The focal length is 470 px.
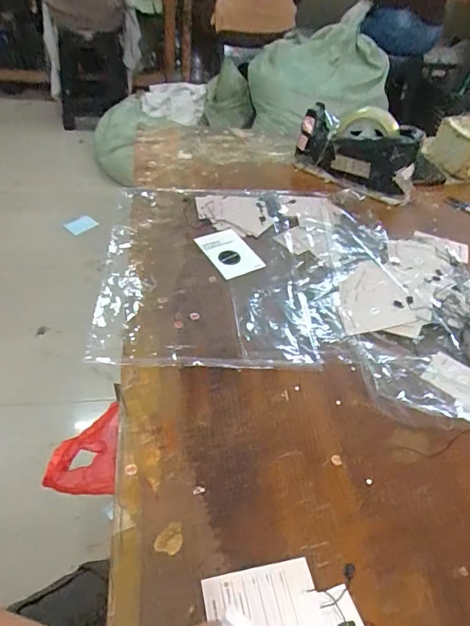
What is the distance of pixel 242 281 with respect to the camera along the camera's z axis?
0.600 metres

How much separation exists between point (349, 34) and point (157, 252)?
1.714 meters

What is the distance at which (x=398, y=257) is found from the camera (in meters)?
0.637

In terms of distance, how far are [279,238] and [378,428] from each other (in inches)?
12.35

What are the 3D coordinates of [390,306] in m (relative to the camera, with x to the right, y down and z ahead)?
(0.186, -0.008, 0.558)

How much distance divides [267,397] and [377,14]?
2232 millimetres

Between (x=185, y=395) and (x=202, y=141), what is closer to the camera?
(x=185, y=395)

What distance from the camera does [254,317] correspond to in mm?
540

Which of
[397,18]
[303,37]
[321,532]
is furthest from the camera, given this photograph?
[397,18]

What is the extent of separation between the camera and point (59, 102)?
8.204 feet

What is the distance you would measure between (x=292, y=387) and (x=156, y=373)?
0.460 ft

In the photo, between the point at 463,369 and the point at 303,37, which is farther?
the point at 303,37

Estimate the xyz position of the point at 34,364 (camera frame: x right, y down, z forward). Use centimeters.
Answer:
(-59.9, 15.3, 139.8)

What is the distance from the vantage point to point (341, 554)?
0.372 m

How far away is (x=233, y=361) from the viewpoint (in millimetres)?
498

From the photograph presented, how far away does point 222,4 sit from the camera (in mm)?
1723

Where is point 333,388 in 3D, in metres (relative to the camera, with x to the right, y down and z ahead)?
(0.103, 0.079, 0.489)

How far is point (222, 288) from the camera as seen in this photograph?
58.6 centimetres

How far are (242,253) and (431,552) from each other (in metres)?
0.400

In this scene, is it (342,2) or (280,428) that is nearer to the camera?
(280,428)

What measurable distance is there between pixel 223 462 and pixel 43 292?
136.5 cm

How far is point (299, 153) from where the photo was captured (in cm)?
80.4

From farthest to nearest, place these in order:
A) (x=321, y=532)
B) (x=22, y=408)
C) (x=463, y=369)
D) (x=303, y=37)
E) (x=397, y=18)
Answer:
(x=397, y=18) → (x=303, y=37) → (x=22, y=408) → (x=463, y=369) → (x=321, y=532)
